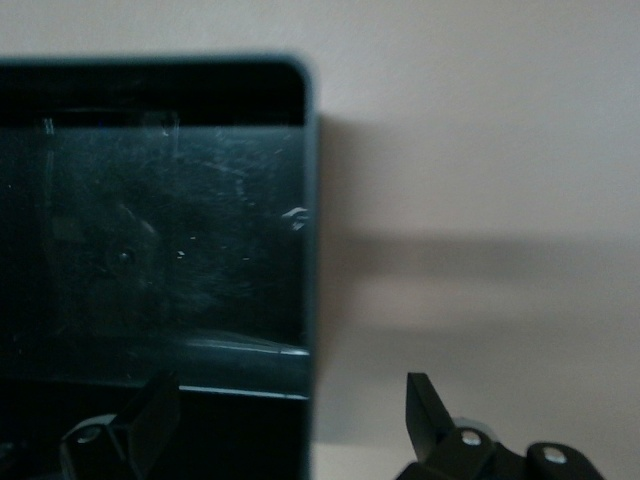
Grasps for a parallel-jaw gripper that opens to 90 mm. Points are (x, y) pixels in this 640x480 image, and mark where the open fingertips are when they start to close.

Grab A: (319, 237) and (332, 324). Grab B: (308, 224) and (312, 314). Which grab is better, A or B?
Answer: B

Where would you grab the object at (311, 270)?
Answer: [[292, 267], [332, 267]]

